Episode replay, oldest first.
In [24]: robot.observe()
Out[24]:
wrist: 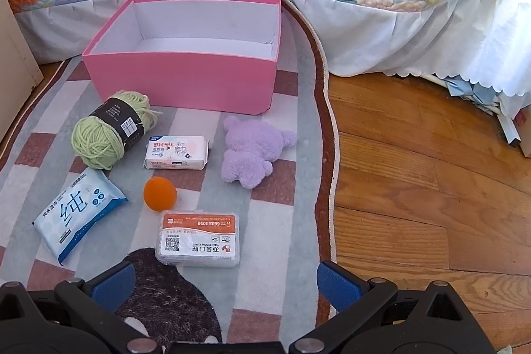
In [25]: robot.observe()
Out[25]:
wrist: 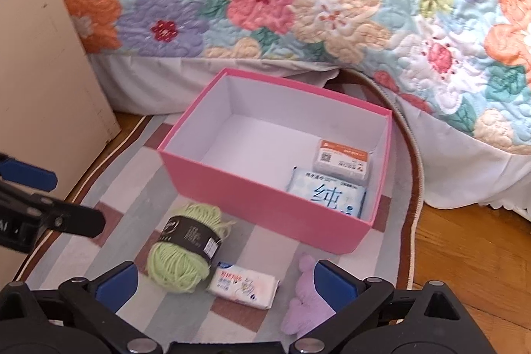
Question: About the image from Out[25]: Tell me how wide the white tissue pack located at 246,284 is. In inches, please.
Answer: 1.8 in

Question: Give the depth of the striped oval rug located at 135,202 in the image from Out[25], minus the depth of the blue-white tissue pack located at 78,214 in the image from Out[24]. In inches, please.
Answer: 5.5 in

